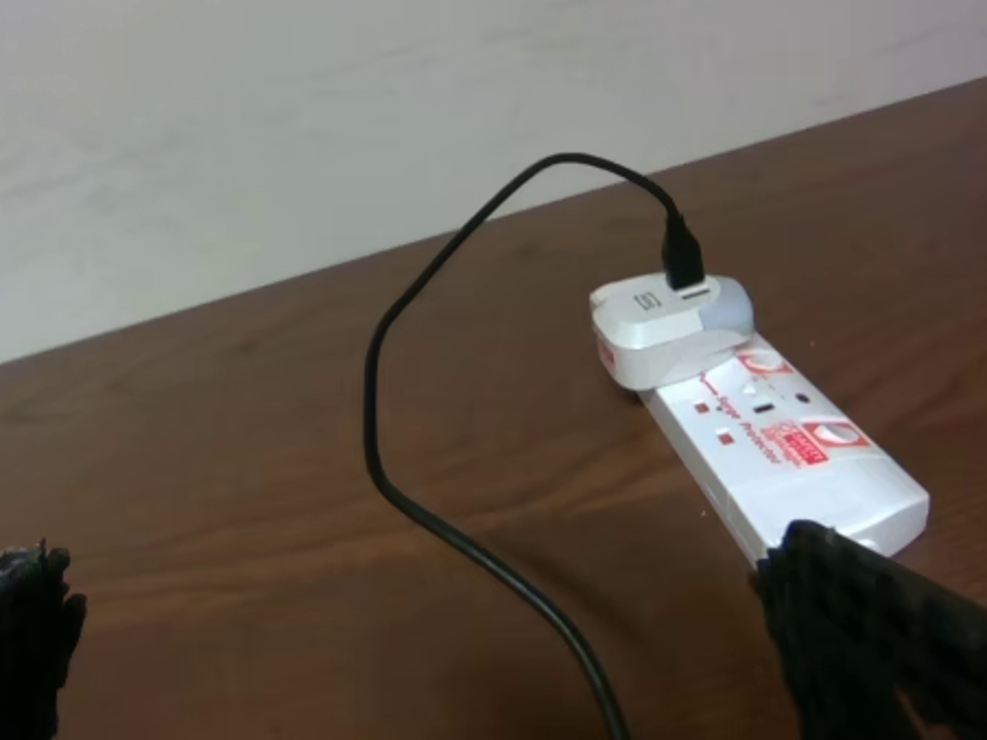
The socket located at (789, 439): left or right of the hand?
Right, that's it.
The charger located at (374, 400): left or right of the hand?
Left, that's it.
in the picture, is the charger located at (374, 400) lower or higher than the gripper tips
In the picture, the charger located at (374, 400) appears higher than the gripper tips.
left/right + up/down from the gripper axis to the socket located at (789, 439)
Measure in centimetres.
Go 15.0cm right and 7.5cm down.
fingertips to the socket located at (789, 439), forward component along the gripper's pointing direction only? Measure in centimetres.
The socket located at (789, 439) is 16.1cm ahead.
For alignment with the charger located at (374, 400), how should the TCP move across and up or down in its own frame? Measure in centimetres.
The gripper should go 1.5cm left and 13.1cm down.
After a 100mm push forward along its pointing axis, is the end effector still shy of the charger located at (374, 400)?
Yes
